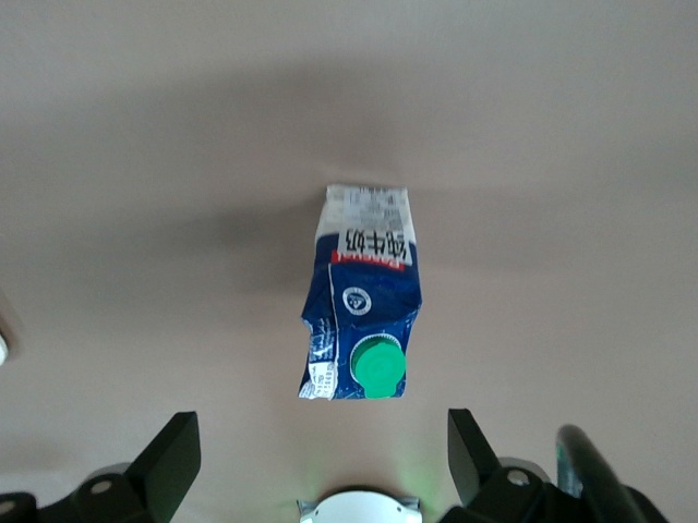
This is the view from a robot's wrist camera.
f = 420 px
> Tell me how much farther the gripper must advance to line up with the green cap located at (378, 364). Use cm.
7.2 cm.
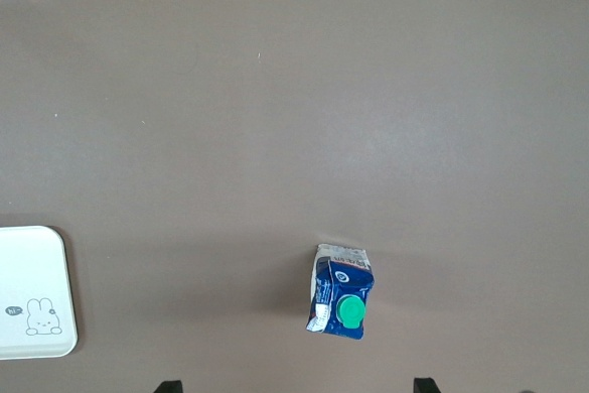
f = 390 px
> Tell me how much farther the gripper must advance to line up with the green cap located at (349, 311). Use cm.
26.1 cm.
